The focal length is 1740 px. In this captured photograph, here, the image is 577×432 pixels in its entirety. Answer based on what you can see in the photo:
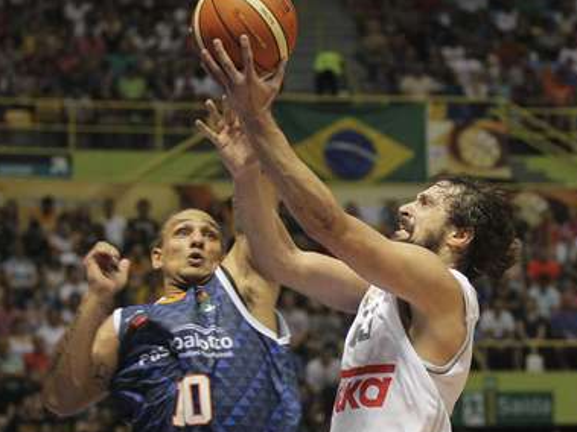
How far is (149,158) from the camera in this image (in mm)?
21608

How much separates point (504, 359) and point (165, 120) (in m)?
5.85

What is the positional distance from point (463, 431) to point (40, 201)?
5.59m

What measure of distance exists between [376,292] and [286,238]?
34 cm

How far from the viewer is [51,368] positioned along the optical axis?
642 centimetres

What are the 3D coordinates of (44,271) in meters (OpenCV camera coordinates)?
(-2.51, 0.58, 18.17)

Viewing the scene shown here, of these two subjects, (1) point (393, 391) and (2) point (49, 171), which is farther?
(2) point (49, 171)

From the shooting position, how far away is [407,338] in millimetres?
5247

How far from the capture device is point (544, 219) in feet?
67.7

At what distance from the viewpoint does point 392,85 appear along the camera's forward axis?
23637mm

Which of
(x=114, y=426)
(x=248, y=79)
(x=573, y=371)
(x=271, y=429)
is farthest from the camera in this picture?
(x=573, y=371)

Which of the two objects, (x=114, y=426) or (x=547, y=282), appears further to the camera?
(x=547, y=282)

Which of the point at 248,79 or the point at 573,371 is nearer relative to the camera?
the point at 248,79

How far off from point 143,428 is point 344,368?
3.60ft

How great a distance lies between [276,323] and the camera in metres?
6.30

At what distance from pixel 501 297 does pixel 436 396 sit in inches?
560

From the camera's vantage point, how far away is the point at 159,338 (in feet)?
20.5

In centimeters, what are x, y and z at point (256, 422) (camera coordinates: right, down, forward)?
(-11, 72, 606)

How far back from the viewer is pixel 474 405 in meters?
18.5

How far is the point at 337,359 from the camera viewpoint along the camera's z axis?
17.8 m

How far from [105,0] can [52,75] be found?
177 cm

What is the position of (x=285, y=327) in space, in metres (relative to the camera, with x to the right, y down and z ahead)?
(-0.01, 0.41, 6.36)

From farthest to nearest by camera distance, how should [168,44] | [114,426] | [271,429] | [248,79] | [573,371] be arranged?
[168,44] > [573,371] > [114,426] > [271,429] > [248,79]
